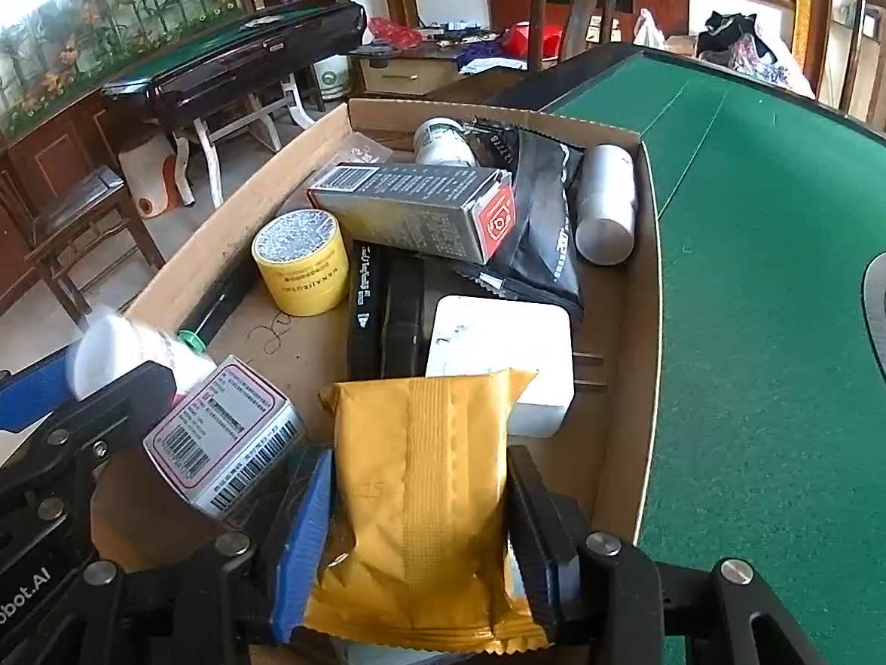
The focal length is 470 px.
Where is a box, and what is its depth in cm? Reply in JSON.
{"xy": [457, 212], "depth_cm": 15.8}
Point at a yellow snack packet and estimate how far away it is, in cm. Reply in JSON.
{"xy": [420, 448], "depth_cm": 10.9}
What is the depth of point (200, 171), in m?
2.120
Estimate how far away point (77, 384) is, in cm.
12.7
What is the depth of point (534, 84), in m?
0.419
